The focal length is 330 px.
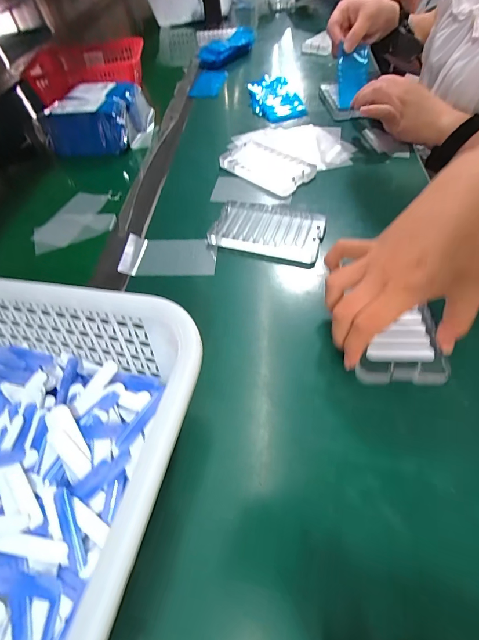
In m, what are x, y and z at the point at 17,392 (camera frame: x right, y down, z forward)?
(-0.168, 0.055, 0.249)

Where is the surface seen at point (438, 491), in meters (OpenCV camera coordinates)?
(0.133, 0.115, 0.219)

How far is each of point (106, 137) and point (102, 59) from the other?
318mm

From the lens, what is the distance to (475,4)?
44.7cm

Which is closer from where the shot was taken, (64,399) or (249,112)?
(64,399)

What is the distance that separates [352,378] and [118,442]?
0.184 m

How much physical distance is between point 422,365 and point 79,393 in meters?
0.264

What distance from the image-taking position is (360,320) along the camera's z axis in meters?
0.235

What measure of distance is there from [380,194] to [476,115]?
0.538 ft

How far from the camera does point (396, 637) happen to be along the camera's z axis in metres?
0.177

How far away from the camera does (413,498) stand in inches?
8.57

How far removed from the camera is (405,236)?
0.756 ft

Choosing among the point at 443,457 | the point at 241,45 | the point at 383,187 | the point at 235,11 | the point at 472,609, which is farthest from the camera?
the point at 235,11

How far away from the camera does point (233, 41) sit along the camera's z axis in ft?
2.321

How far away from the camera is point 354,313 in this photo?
24.0cm

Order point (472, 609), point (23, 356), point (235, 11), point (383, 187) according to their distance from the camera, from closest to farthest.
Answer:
point (472, 609), point (23, 356), point (383, 187), point (235, 11)

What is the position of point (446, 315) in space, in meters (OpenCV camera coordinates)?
(0.156, -0.004, 0.248)

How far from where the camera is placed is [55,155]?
0.519 m

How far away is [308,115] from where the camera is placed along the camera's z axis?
530 millimetres

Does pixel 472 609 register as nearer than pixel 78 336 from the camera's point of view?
Yes

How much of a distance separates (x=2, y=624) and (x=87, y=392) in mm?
132

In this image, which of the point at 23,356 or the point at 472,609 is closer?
the point at 472,609

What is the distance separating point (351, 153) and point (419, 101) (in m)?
0.108
